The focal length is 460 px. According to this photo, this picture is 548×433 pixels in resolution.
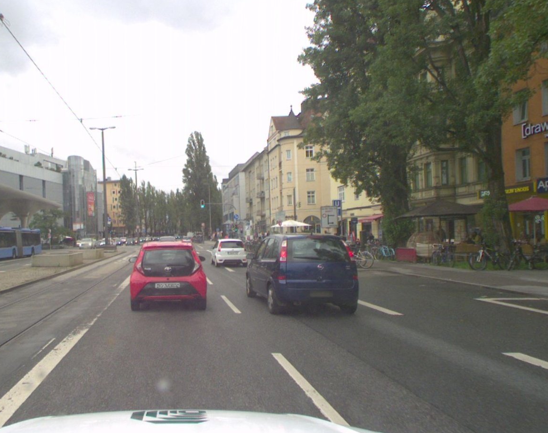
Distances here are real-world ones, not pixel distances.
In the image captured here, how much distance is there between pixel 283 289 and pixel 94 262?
21.8 m

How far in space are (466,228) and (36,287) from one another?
30.1 meters

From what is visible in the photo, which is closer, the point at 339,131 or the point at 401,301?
the point at 401,301

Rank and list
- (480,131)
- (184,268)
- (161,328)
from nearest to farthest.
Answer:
1. (161,328)
2. (184,268)
3. (480,131)

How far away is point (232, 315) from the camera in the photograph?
883cm

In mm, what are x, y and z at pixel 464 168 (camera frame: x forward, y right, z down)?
(36332, 12404, -3193)

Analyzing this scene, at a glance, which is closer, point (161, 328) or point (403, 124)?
point (161, 328)

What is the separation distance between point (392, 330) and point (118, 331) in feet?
14.4

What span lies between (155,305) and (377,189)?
69.1ft

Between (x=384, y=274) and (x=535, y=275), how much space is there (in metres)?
4.45

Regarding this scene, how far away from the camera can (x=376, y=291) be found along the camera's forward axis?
13.4 metres

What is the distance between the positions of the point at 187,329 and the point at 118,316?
1802 millimetres

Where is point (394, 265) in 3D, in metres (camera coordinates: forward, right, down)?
(23.01, 5.10, 2.28)

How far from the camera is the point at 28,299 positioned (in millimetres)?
10609

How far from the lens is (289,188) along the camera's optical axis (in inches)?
3183

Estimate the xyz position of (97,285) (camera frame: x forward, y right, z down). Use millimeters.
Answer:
(13968, -5755, 2225)

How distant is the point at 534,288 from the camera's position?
1434 cm

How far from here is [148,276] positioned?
347 inches

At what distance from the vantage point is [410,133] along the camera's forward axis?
19.3 m

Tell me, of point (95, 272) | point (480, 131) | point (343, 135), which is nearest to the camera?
point (95, 272)

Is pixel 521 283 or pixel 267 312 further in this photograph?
pixel 521 283

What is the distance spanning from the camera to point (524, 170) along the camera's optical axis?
31.2 meters

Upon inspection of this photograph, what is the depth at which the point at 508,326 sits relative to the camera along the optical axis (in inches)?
340
